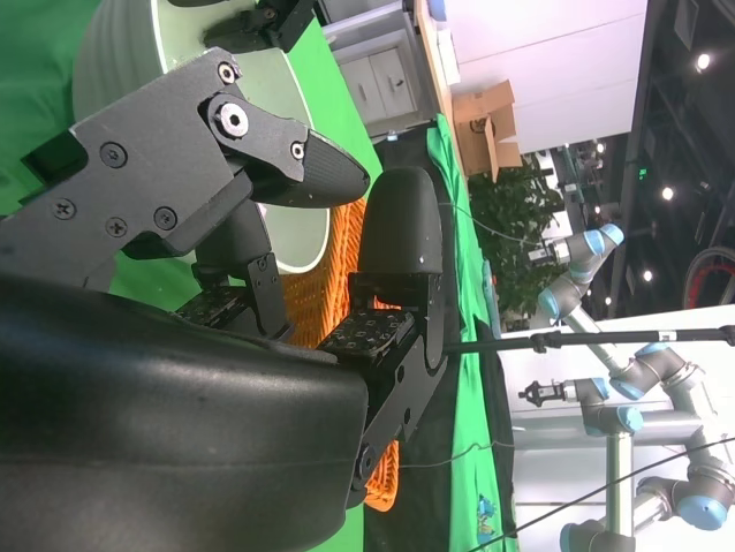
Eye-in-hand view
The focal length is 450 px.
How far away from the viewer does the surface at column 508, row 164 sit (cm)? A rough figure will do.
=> 236 cm
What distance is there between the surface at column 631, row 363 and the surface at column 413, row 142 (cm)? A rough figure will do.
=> 108 cm
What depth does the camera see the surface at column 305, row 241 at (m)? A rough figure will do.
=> 0.32 m
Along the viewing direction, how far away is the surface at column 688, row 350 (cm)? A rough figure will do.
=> 168 cm
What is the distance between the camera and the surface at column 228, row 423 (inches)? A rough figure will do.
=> 3 in
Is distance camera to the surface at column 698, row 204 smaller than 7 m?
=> yes
